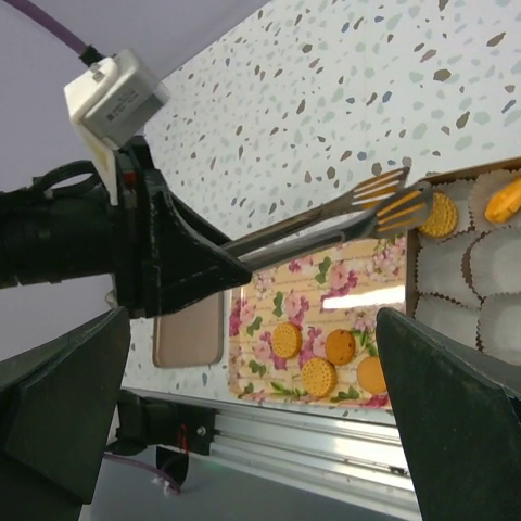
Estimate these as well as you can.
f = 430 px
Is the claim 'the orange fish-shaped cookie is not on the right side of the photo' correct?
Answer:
no
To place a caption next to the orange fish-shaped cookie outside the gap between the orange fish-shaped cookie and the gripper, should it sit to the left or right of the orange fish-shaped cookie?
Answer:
right
